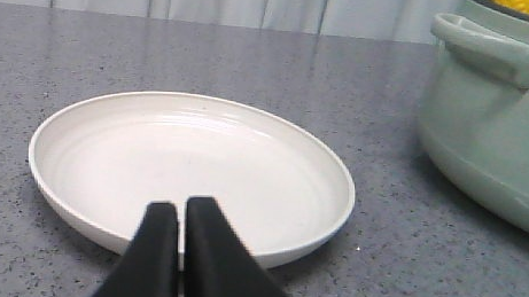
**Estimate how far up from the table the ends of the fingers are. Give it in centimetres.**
12.1 cm.

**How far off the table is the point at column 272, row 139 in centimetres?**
1.9 cm.

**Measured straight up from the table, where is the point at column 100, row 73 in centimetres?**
0.0 cm.

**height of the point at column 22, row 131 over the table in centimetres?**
0.0 cm.

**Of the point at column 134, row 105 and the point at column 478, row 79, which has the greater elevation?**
The point at column 478, row 79.

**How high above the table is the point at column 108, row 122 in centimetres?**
1.8 cm.

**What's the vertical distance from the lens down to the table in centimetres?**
19.3 cm.

